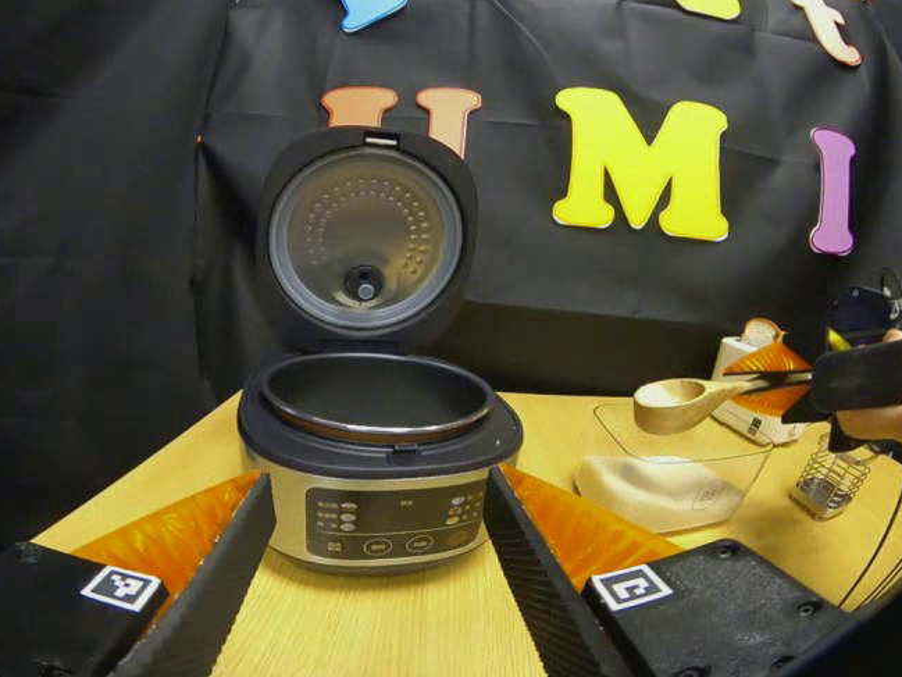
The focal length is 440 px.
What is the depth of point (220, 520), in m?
0.10
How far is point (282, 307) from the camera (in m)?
0.41
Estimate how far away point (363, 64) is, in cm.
76.8
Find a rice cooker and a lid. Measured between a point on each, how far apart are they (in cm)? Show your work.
Rice cooker: at (377, 431), depth ≈ 24.9 cm
Lid: at (366, 216), depth ≈ 40.8 cm
Difference in the image plane ≈ 17.6 cm
Depth difference = 40.8 − 24.9 = 15.9 cm
Total distance = √(difference in the image plane² + depth difference²) = √(17.6² + 15.9²) = 23.7 cm
